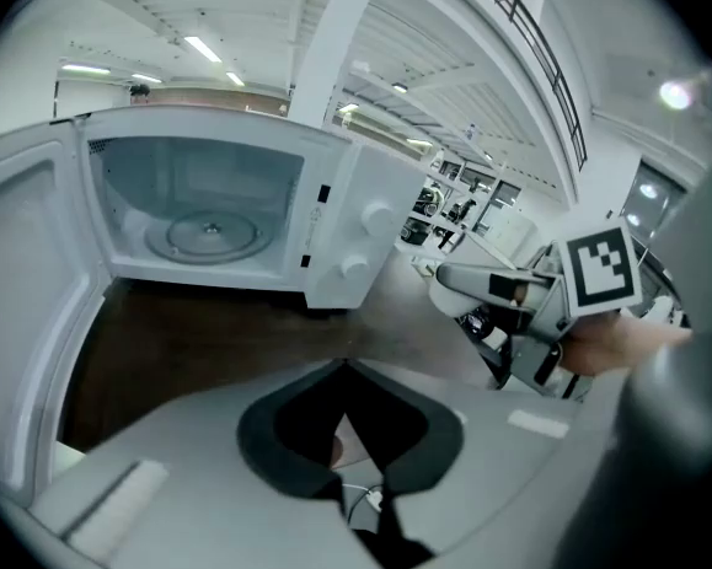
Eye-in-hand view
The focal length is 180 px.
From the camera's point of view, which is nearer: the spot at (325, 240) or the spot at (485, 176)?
the spot at (325, 240)
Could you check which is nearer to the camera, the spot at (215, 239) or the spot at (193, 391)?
the spot at (193, 391)
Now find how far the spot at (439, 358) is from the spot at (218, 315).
around 37.2 cm
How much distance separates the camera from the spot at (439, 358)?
around 32.4 cm
